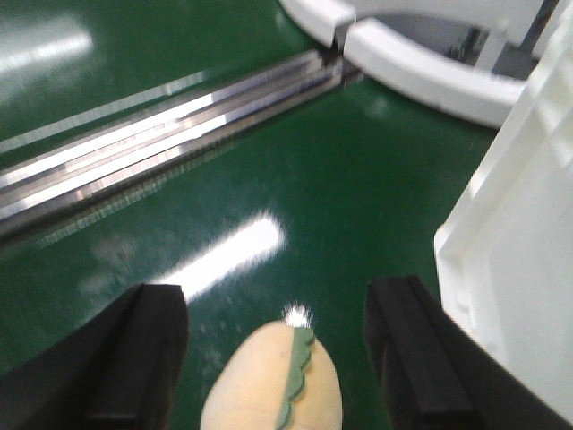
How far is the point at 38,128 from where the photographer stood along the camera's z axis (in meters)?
0.450

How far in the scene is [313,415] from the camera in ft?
0.773

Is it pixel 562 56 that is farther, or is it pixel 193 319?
pixel 193 319

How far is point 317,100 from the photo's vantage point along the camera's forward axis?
1.592ft

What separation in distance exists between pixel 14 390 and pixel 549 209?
24.9 centimetres

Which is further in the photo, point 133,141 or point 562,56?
point 133,141

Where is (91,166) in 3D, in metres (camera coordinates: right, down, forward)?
(-0.175, -0.028, 0.423)

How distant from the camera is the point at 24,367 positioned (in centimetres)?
7.3

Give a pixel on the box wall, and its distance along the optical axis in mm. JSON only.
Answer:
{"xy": [515, 260], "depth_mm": 270}

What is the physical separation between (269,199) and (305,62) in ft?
0.675

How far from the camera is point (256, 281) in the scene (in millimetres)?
353

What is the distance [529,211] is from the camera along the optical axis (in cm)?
25.5

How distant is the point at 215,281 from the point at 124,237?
0.089 m

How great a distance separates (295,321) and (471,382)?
271mm

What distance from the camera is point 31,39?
0.538 metres

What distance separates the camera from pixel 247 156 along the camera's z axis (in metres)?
0.433

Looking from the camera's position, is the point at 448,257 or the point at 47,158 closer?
the point at 448,257

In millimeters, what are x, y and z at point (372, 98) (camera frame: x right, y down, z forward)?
(106, -106, 486)
